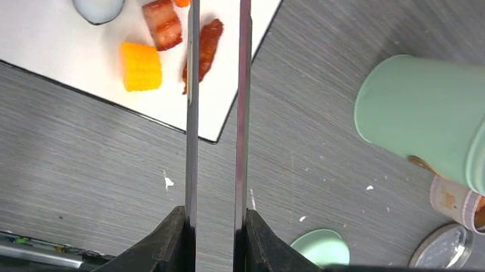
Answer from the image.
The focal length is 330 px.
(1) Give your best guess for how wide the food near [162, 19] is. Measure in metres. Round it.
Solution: approximately 0.02m
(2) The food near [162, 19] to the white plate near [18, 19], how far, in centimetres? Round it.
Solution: approximately 10cm
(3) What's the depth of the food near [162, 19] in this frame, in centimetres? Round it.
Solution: approximately 24cm
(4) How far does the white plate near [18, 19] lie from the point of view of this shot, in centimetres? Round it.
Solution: approximately 22cm
